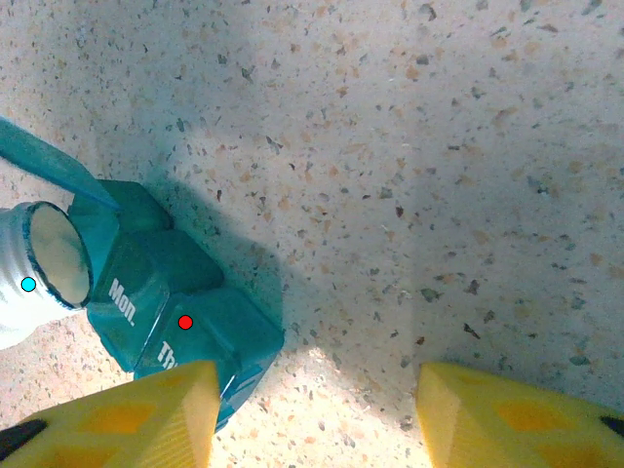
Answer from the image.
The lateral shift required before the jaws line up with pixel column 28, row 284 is 7.9 centimetres left.
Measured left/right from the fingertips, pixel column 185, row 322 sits 3.7 centimetres left.
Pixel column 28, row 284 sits 10.2 centimetres from the camera.
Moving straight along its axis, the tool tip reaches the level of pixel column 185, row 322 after 1.6 centimetres.
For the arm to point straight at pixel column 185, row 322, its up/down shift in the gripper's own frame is 0.4 centimetres up.
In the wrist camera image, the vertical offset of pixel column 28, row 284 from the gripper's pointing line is 1.6 centimetres up.
